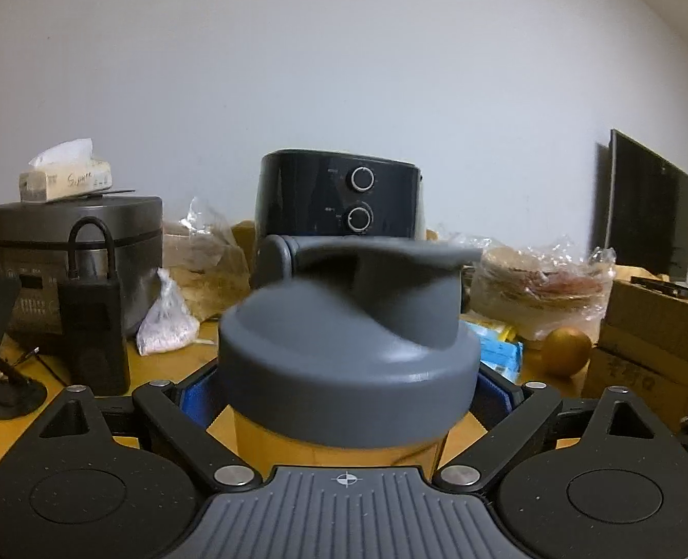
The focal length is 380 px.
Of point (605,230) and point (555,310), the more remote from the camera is point (605,230).
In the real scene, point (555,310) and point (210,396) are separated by 21.8 inches, point to point.
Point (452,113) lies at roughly 39.8 inches from the camera.
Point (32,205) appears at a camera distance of 13.4 inches.
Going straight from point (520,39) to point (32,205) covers 55.1 inches.
